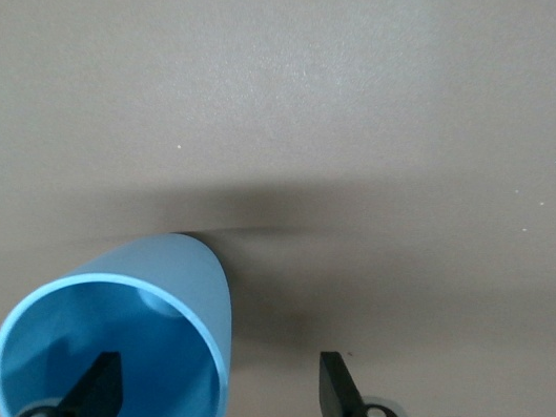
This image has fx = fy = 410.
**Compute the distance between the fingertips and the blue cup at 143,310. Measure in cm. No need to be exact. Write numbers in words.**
Eight centimetres.

